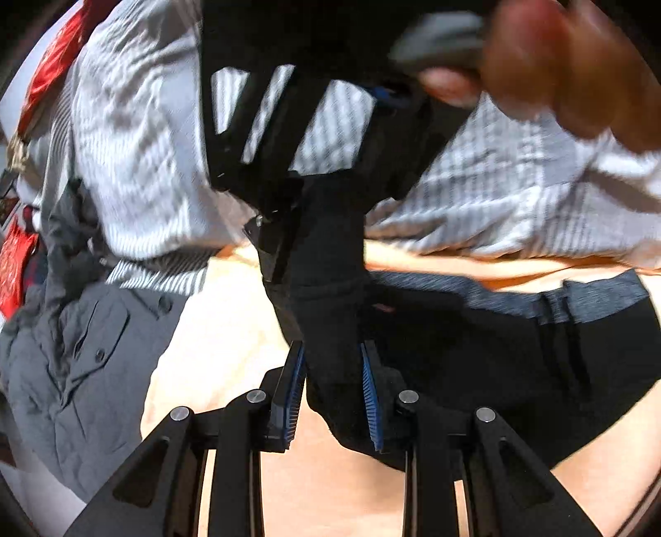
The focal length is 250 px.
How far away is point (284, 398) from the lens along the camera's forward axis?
0.256 feet

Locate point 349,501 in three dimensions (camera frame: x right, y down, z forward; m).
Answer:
(0.016, 0.184, 0.155)

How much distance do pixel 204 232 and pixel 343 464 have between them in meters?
0.310

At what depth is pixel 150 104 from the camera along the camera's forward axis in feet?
0.696

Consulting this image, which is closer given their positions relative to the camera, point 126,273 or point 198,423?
point 198,423

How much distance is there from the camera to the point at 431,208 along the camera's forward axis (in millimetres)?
252

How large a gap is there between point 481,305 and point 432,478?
231 millimetres

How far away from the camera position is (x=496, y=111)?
17.8 centimetres

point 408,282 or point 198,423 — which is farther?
point 408,282

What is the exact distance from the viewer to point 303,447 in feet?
0.627

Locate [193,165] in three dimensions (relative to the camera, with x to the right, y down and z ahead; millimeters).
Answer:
(-165, -140, 251)

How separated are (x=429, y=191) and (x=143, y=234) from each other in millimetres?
423

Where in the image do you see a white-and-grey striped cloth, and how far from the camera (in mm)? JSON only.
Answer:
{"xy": [144, 144], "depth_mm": 243}

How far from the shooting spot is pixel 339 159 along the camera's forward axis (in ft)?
0.745

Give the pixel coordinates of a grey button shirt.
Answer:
(74, 371)

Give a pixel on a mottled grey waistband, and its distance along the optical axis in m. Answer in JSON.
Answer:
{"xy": [516, 298], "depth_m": 0.234}

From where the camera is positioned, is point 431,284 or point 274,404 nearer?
point 274,404

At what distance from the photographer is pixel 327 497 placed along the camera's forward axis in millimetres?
160

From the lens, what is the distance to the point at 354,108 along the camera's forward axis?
19.9 centimetres

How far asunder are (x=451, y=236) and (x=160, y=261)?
1.479ft
